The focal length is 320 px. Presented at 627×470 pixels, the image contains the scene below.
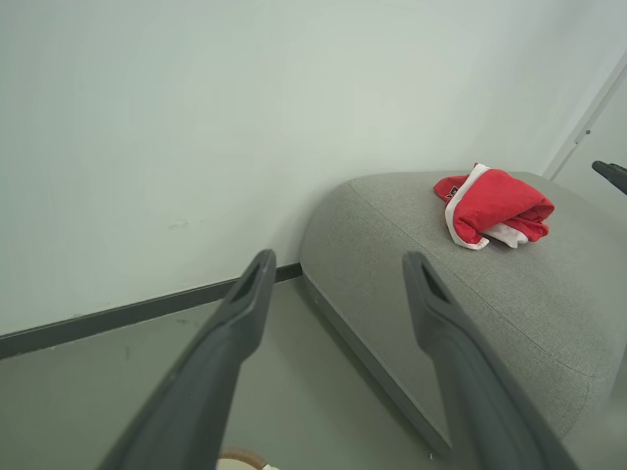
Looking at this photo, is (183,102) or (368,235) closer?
(183,102)

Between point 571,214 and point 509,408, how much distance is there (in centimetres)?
97.2

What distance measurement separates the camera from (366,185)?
0.608 m

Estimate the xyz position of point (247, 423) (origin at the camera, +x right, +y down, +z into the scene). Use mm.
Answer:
(-108, 312, 512)

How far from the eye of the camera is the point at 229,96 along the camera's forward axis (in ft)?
1.513

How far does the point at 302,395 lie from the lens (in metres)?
0.576

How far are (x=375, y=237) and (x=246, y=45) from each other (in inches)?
13.39

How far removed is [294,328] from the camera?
2.289ft

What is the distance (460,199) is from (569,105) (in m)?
1.264

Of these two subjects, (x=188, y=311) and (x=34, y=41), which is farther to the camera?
(x=188, y=311)

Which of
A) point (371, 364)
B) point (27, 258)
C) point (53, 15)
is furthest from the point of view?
point (371, 364)

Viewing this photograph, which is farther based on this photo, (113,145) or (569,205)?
(569,205)

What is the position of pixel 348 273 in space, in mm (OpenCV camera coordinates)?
(66, 71, 579)

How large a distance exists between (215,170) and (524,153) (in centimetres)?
133.2

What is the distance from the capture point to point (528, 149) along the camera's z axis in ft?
4.207

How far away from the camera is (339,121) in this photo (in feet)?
1.967

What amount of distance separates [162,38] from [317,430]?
61.7 centimetres

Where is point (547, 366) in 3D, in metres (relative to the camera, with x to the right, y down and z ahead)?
(0.302, 0.170, 0.368)

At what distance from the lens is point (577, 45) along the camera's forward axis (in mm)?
975

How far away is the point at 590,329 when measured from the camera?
406 mm

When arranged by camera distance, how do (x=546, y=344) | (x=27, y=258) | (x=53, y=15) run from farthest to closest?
(x=27, y=258) > (x=546, y=344) > (x=53, y=15)

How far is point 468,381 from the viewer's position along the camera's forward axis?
63mm

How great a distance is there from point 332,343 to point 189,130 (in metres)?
0.501
